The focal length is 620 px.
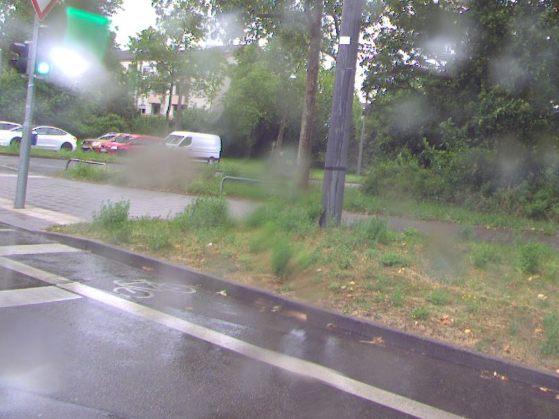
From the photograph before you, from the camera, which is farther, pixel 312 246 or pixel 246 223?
pixel 246 223

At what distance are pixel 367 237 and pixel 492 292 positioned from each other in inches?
99.5

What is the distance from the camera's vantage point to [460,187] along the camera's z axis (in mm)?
17490

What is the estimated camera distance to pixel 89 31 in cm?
4608

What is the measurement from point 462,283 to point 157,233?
14.5 ft

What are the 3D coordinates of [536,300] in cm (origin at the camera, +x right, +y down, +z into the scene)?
(282, 97, 655)

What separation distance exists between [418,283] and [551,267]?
2.10 meters

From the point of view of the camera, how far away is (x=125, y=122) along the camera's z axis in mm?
78130

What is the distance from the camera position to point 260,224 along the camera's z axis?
1010cm

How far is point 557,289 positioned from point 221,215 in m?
5.02

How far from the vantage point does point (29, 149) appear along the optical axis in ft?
93.1

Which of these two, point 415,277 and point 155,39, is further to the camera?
point 155,39

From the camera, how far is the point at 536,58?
15939 millimetres

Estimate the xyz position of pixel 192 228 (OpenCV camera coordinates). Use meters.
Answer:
(-1.30, 0.27, 9.87)

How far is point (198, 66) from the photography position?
51.8 m

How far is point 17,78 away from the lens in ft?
204

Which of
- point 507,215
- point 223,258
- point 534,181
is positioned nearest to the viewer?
point 223,258

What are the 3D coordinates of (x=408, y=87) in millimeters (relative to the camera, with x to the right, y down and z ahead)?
(7296, -6600, 33972)

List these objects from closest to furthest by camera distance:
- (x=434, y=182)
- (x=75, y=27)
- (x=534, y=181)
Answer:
(x=534, y=181) < (x=434, y=182) < (x=75, y=27)

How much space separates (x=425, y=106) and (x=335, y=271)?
24441 millimetres

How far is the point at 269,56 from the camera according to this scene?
65.5 meters

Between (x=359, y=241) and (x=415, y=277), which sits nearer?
(x=415, y=277)

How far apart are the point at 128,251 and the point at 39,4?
212 inches
